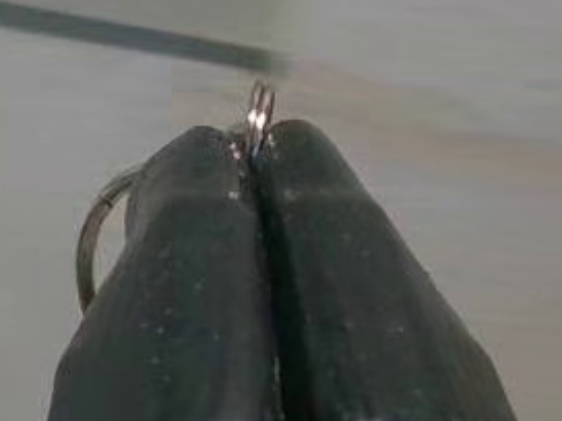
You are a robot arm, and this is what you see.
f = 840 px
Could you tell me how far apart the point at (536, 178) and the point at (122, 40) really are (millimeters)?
162 mm.
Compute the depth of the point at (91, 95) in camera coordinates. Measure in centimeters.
34.0 cm.
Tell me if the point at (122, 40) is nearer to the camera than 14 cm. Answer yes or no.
No.
